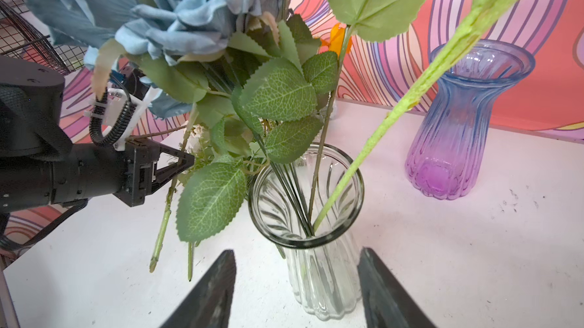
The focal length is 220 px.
Q: Which gripper side, right or left, should face the purple vase for a sideways push, as the camera sees it?
A: right
Q: Which half of the photo could you skip when looking for the purple vase, right or left?
A: left
